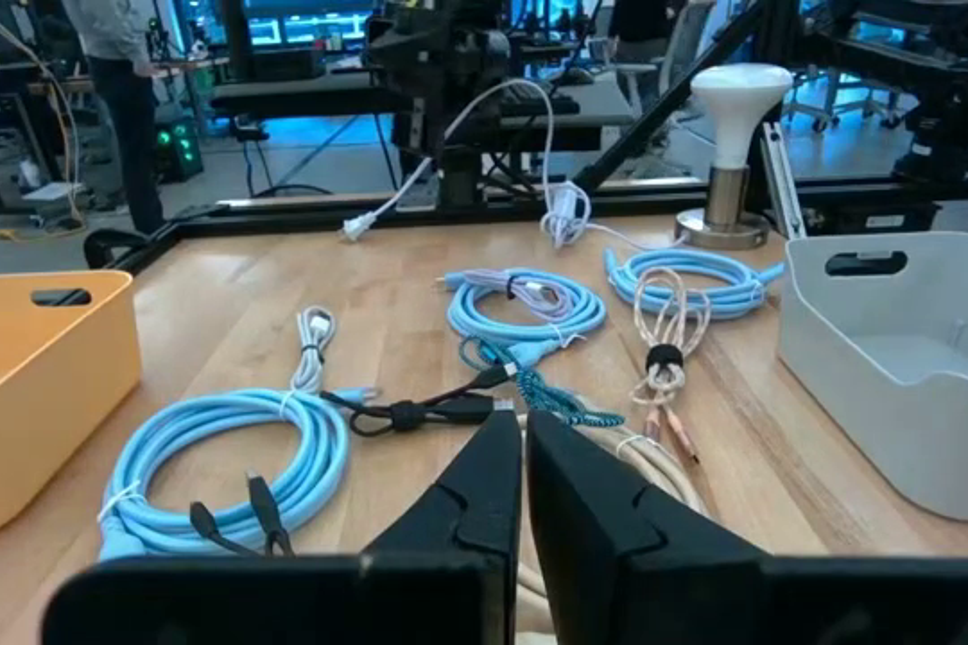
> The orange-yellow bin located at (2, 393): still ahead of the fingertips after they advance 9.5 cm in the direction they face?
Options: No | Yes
Yes
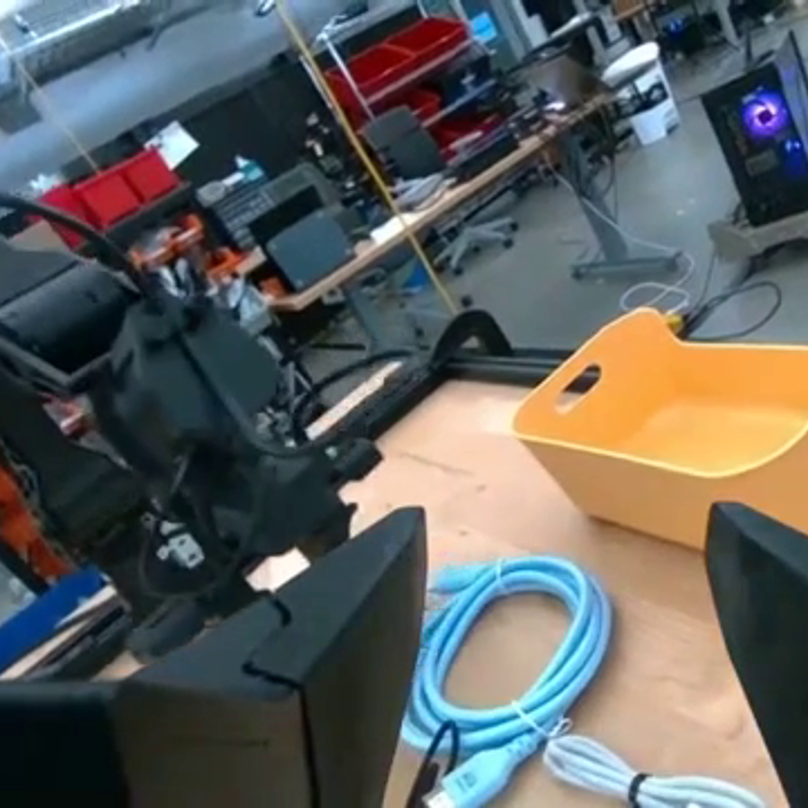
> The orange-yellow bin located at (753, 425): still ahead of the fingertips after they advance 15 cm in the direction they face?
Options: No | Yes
Yes
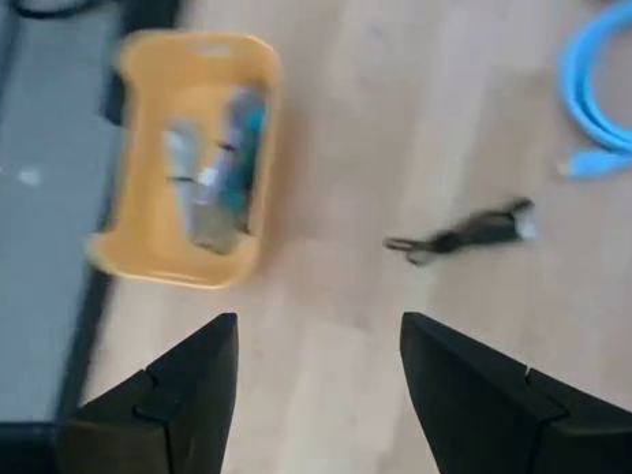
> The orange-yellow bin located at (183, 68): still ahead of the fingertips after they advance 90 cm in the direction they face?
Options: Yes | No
No
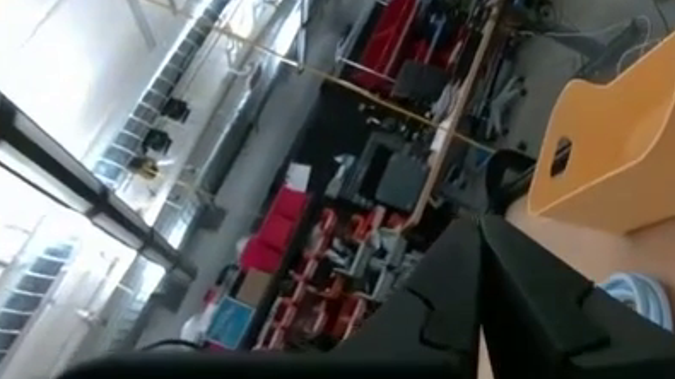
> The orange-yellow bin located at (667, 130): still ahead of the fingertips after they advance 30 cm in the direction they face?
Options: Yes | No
No
